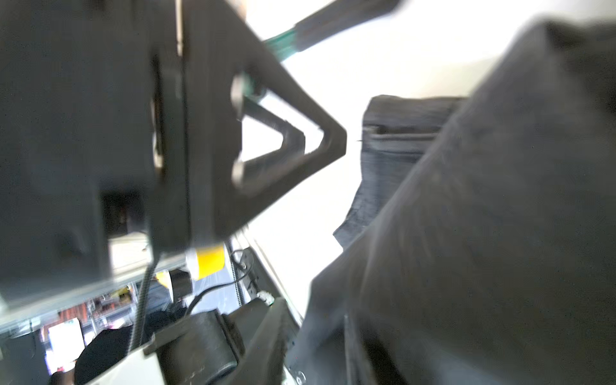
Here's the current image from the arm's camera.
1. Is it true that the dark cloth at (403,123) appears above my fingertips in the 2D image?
yes
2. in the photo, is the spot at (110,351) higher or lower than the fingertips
lower
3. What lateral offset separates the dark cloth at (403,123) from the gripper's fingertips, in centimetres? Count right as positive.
6.6
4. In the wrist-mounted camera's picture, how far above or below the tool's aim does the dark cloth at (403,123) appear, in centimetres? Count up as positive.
5.6
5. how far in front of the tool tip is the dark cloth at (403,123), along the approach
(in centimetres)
9.5
